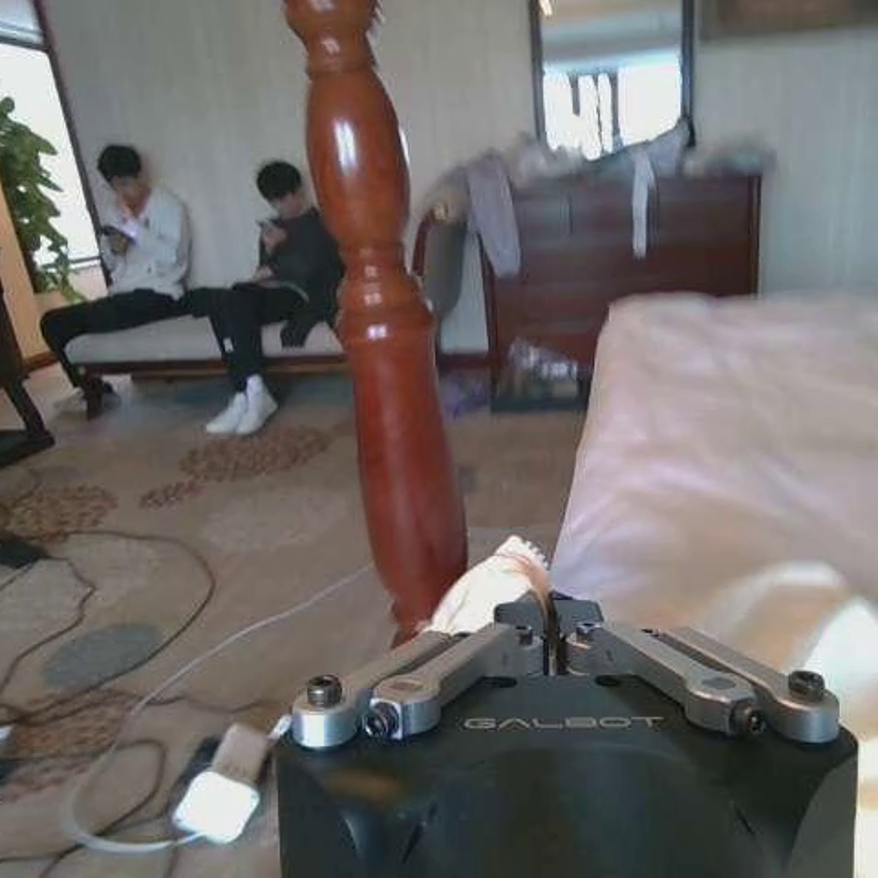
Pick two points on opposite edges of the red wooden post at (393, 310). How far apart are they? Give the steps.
Actual size ≈ 7.4 cm
Endpoints: (340, 319), (425, 305)
Size in the image = √((425 − 340)² + (319 − 305)²) = 86 px
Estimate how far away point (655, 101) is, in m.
3.222
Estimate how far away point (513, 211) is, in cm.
304.0
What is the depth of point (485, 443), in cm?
271.1
